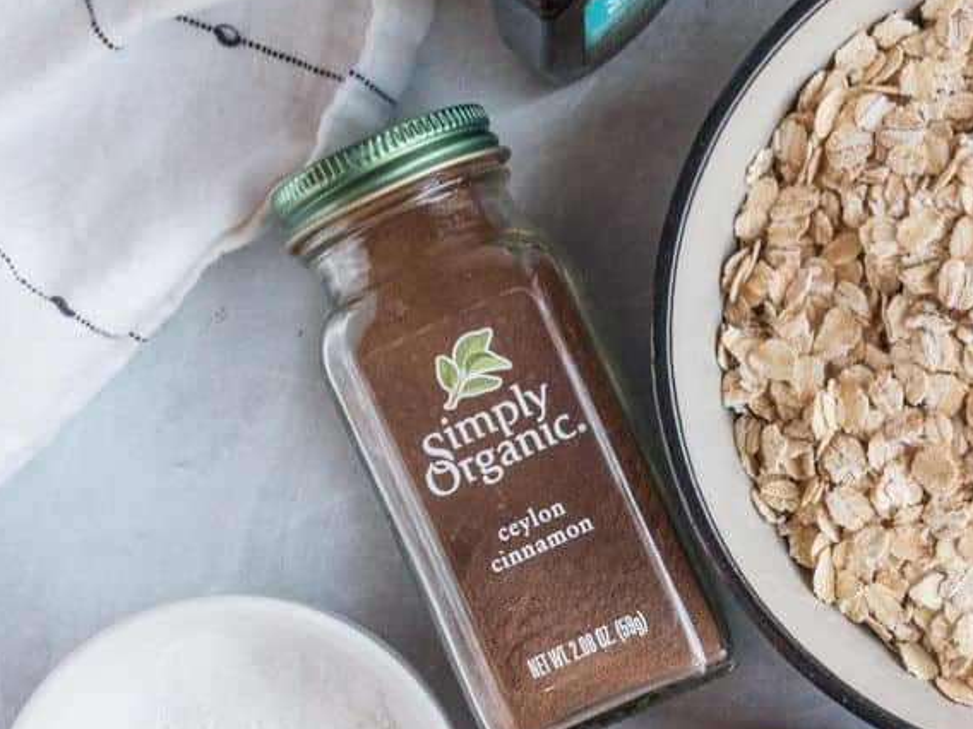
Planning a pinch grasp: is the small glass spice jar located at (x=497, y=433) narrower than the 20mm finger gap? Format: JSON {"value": false}
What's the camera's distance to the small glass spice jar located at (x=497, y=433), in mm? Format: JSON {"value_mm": 479}
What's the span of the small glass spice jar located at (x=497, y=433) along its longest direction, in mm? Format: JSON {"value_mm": 110}
